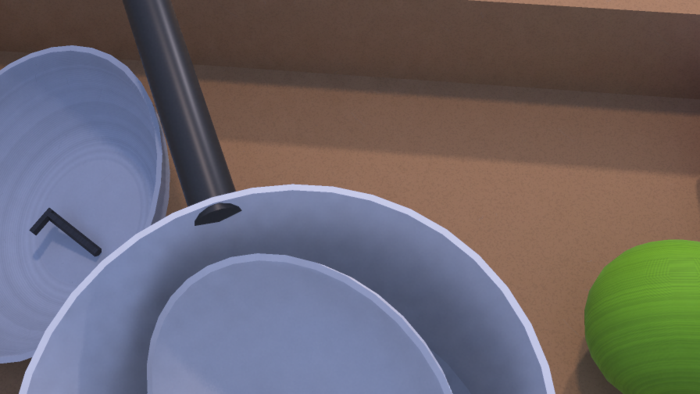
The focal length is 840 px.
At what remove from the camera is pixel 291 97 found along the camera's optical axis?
0.530 m

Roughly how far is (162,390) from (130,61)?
9.79 inches

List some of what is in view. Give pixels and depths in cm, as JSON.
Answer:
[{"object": "bowl", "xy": [74, 172], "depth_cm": 47.6}, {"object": "hex key", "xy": [66, 230], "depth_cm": 45.2}]

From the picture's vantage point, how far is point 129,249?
1.132 feet

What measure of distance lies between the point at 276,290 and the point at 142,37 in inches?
5.22

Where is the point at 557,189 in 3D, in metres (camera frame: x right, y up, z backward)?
(0.121, 0.004, -0.489)

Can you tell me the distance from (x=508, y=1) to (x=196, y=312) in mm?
245

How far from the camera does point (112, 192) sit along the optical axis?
0.460 metres

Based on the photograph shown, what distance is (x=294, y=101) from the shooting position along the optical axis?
0.529 m

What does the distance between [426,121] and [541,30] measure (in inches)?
3.41

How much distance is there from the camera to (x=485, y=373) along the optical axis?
38.7cm

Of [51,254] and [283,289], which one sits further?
[51,254]

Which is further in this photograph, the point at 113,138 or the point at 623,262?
the point at 113,138

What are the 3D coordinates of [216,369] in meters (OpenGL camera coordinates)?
(-0.063, -0.081, -0.394)

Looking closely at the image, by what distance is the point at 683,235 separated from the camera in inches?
18.55

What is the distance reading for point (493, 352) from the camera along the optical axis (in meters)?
0.366

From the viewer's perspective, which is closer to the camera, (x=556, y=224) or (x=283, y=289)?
(x=283, y=289)

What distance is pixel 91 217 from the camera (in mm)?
461
